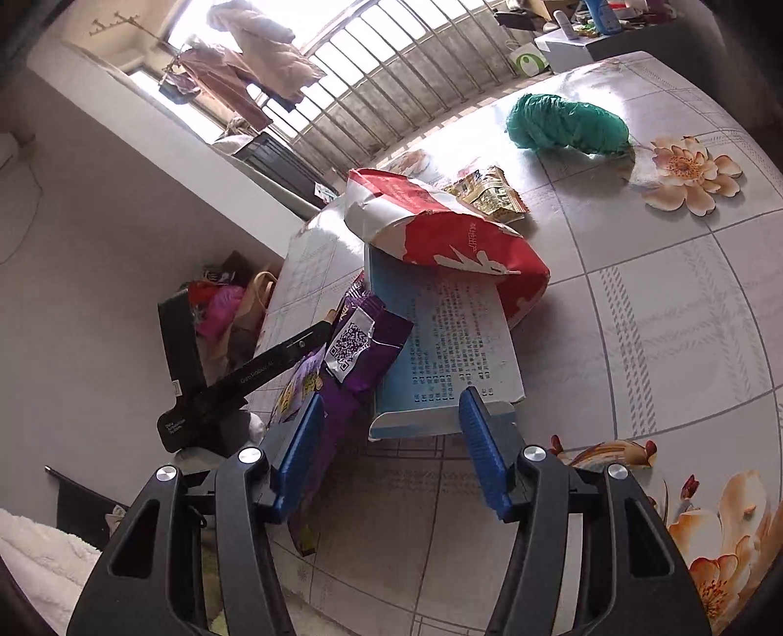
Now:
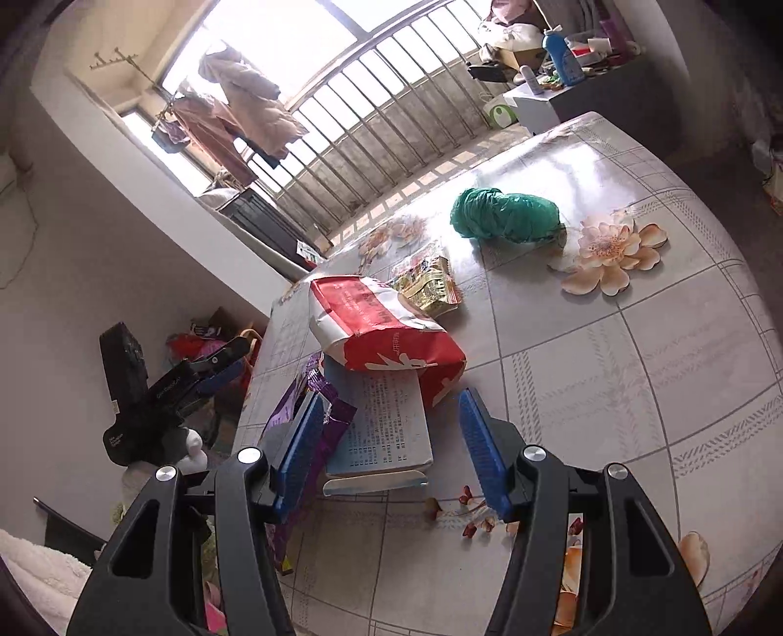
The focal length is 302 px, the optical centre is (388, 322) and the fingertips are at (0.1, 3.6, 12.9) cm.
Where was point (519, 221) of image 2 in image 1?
[589, 128]
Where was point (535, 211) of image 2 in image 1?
[606, 120]
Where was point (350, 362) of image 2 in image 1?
[411, 253]
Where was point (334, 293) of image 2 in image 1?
[381, 184]
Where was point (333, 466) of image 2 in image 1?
[388, 402]
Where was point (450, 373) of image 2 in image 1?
[529, 291]
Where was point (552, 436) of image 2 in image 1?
[657, 371]
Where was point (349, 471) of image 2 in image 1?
[412, 410]
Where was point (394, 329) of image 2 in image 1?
[471, 217]
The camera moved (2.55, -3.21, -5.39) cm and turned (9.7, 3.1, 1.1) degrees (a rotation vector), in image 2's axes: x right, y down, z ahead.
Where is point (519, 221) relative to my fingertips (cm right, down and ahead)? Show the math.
Match in image 1: (589, 128)
Lens distortion: too large to triangulate
Depth ~ 24.1 cm
Right of the camera ~ 11.7 cm
Down from the camera ~ -9.1 cm
From the fingertips = (right, down, depth) - fingertips = (11.7, -9.1, 24.1) - (0.1, 3.6, 12.9) = (11.6, -12.7, 11.2) cm
Is that point where the fingertips would close? no
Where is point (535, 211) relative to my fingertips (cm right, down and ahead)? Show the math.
Match in image 1: (606, 120)
Lens distortion: too large to triangulate
Depth ~ 23.4 cm
Right of the camera ~ 13.2 cm
Down from the camera ~ -10.0 cm
From the fingertips = (right, down, depth) - fingertips = (13.2, -10.0, 23.4) - (0.1, 3.6, 12.9) = (13.1, -13.6, 10.5) cm
Is that point where the fingertips would close? no
